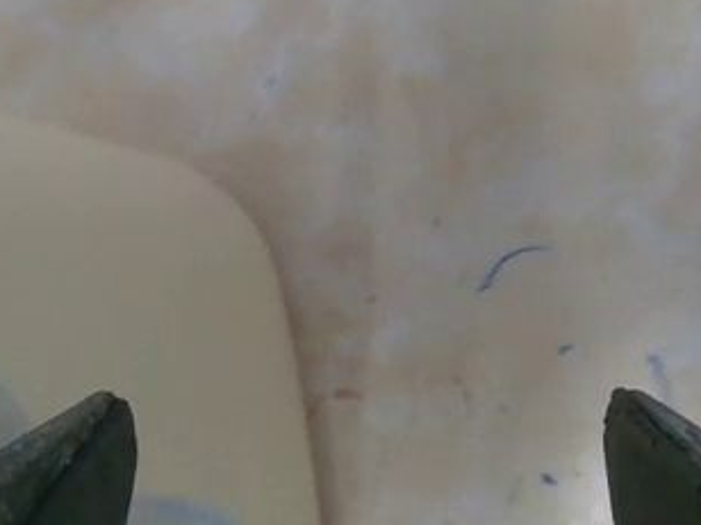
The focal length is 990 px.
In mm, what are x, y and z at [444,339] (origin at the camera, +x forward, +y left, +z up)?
(272, -26, -21)

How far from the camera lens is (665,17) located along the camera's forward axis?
0.812ft

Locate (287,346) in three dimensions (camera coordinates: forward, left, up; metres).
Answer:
(0.288, 0.018, -0.025)

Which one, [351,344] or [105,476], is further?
[351,344]

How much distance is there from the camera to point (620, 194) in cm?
25.3

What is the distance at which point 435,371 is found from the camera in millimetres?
274

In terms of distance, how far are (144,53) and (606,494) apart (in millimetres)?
190

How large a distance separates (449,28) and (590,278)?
79mm

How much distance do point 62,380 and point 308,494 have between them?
103 millimetres

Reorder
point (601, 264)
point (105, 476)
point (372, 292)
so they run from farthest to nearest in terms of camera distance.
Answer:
point (372, 292)
point (601, 264)
point (105, 476)

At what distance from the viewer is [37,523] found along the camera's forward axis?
0.356 ft

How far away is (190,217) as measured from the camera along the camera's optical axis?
0.271m

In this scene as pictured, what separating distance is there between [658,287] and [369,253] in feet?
0.265

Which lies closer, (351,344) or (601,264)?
(601,264)

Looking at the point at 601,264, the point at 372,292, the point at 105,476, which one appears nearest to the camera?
the point at 105,476

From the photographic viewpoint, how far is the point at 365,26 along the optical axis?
28.1 centimetres

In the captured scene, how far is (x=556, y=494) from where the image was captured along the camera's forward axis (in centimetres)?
26.0

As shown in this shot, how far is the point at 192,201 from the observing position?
27.7cm

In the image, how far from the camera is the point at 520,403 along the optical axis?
0.264 meters

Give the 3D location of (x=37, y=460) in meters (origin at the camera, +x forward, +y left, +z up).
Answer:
(0.113, 0.035, -0.022)

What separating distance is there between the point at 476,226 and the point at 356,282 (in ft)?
0.129
